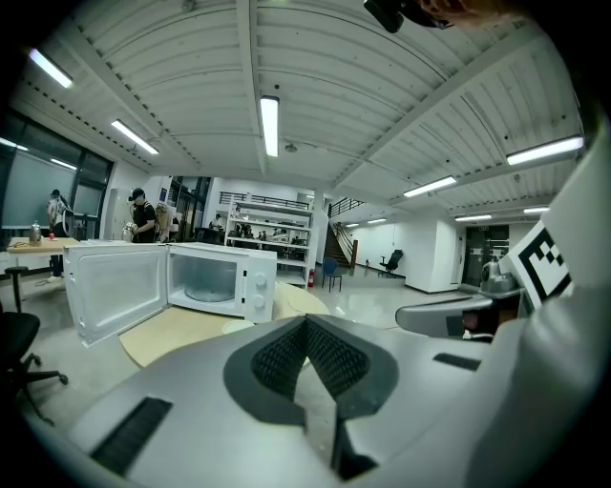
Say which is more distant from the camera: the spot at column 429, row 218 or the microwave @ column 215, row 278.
the spot at column 429, row 218
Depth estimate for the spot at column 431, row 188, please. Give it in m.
approximately 2.219 m
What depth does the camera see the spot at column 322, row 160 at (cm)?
approximately 286.5 cm
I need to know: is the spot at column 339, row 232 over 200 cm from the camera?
yes
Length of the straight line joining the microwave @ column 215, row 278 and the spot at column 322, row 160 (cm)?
approximately 308.8 cm
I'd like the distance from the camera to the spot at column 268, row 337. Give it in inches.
approximately 2.7 in
